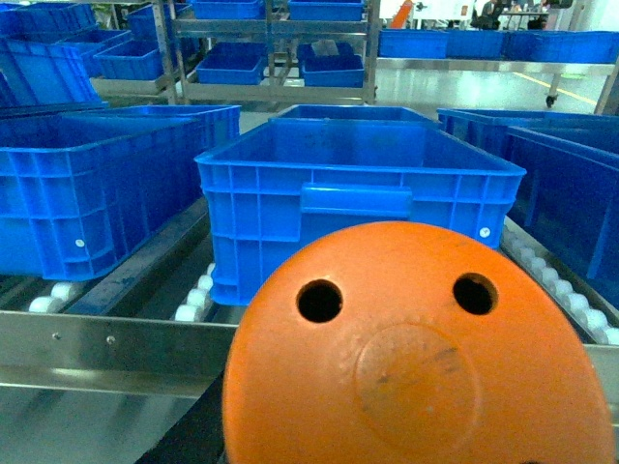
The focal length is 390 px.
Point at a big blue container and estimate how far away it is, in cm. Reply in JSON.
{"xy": [295, 181], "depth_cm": 36.4}
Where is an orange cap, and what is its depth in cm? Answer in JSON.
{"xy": [398, 343], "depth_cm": 7.1}
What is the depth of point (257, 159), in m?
0.611
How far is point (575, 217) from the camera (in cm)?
53.0
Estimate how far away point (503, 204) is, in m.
0.368
